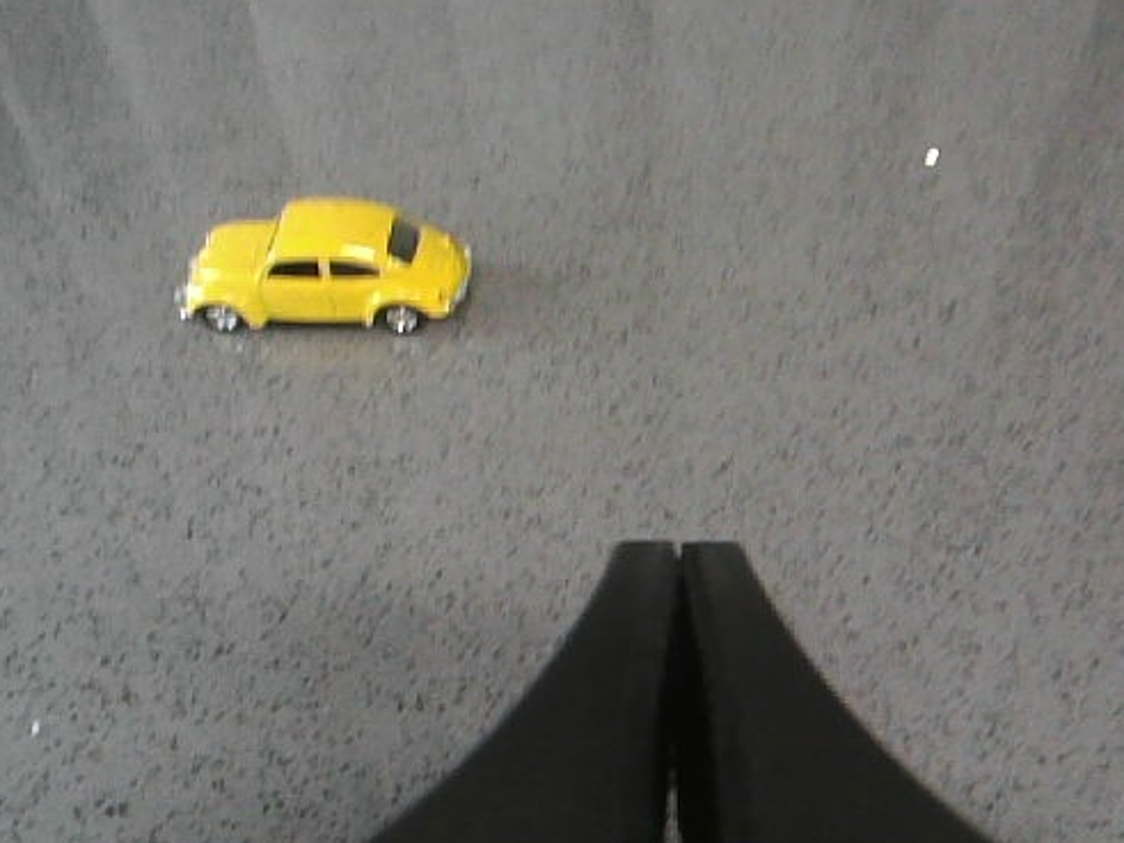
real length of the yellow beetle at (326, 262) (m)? 0.107 m
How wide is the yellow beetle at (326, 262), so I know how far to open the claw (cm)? 4.9 cm
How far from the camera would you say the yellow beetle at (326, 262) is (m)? 0.427 m
